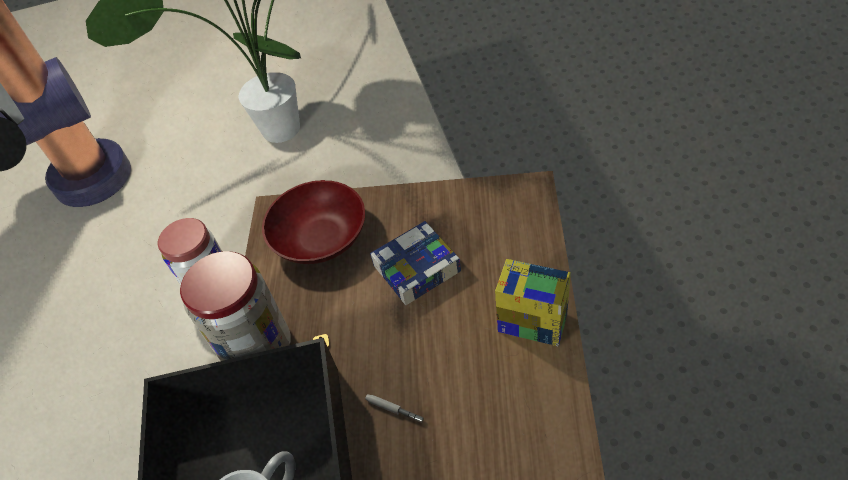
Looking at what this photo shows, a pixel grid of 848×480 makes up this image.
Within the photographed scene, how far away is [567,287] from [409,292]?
7.76 inches

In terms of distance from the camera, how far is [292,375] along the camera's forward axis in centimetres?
81.4

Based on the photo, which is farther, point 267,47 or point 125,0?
point 267,47

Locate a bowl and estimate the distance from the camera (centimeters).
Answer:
(314, 222), 97.5 centimeters

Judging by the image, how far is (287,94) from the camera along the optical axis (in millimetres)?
1040

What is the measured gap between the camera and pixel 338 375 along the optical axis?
0.826 meters

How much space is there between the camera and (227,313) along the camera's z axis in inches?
29.05

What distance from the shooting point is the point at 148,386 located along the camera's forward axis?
763mm

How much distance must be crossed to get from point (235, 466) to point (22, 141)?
15.58 inches

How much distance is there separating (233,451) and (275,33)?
787mm

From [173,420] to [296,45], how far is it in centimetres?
70.5

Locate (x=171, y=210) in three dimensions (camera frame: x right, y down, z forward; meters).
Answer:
(-0.370, -0.043, 1.029)

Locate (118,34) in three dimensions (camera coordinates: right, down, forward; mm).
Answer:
(-388, -261, 893)

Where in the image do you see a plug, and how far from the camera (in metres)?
(392, 407), 0.784 metres

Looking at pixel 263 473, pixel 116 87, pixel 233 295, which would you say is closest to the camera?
pixel 263 473

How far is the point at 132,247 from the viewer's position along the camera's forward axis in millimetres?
993

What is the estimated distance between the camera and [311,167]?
105.0 centimetres

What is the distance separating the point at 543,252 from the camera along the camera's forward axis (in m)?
0.903
